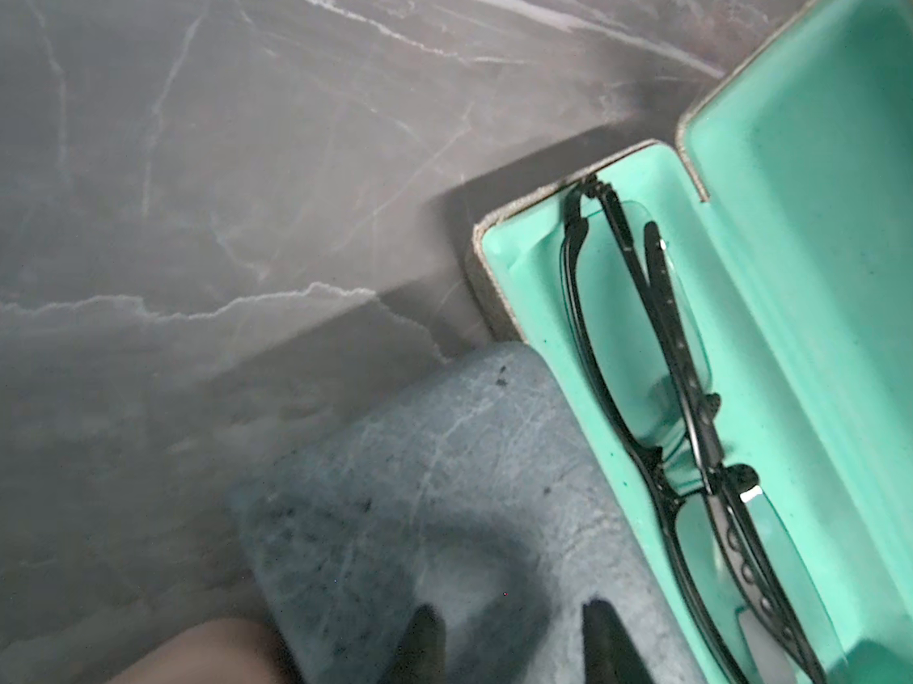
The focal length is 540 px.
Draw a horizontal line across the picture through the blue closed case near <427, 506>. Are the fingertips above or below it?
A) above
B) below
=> B) below
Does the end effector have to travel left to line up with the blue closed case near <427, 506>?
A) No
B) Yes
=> B) Yes
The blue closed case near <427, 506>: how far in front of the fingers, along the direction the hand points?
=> 1.2 centimeters
